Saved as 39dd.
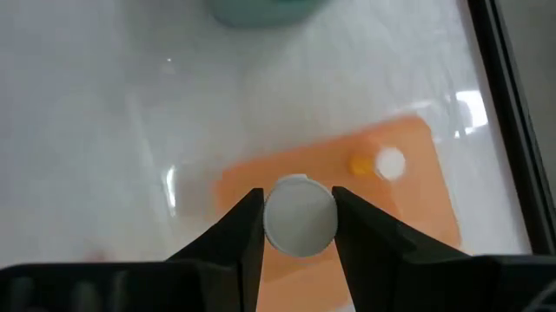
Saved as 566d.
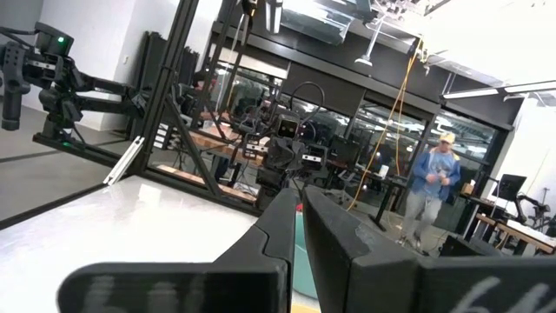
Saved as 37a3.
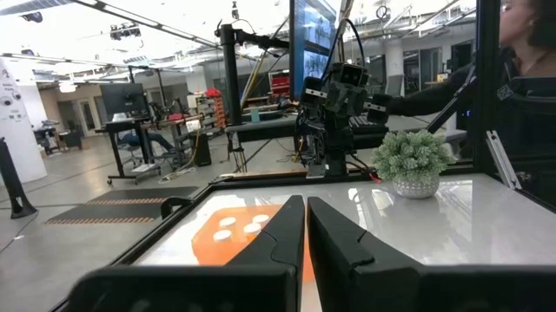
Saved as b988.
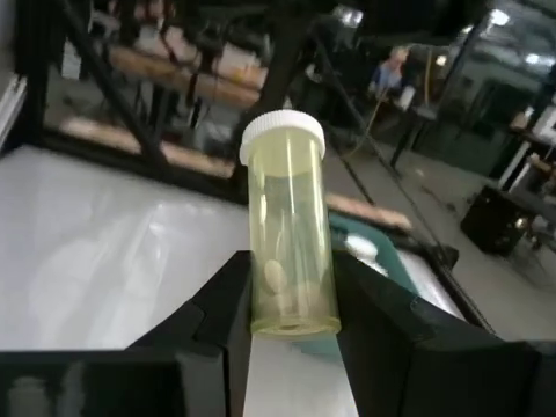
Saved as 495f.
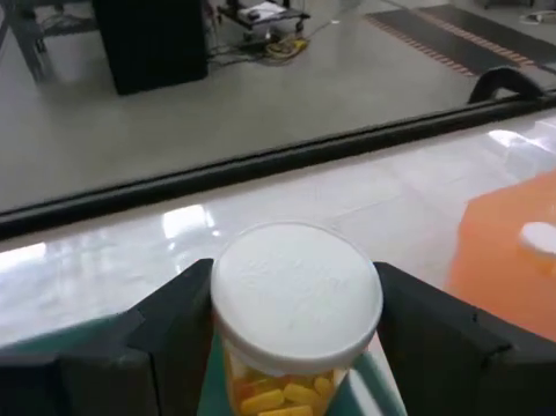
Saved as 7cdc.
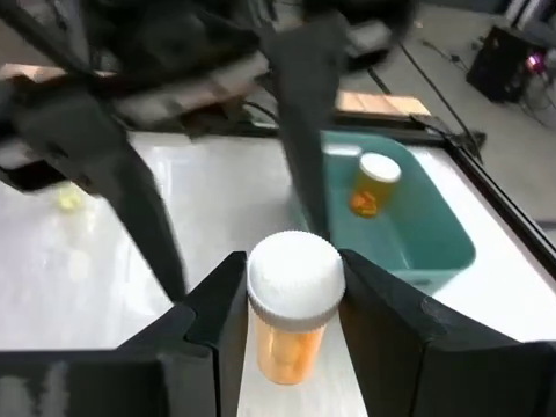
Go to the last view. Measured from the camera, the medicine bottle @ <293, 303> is 9.1 centimetres away.
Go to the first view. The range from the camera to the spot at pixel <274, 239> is 9.5 centimetres.
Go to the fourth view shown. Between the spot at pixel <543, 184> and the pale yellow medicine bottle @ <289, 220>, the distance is 388.1 centimetres.
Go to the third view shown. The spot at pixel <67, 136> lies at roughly 481.3 centimetres from the camera.
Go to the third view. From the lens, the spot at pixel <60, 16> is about 415.5 centimetres away.
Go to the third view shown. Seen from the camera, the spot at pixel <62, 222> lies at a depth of 266.6 centimetres.
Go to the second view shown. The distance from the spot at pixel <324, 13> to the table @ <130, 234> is 368.6 centimetres.
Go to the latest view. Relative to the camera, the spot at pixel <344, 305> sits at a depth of 10.1 centimetres.
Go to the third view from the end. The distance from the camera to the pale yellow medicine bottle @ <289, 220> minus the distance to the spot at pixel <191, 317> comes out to 2.9 centimetres.
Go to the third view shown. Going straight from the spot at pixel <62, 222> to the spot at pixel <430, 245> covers 327.9 centimetres.
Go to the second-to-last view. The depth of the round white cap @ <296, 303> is 9.4 centimetres.
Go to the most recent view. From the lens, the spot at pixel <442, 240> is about 37.1 centimetres away.
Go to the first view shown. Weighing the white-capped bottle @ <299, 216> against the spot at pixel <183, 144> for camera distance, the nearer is the white-capped bottle @ <299, 216>.
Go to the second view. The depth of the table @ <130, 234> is 47.3 centimetres.
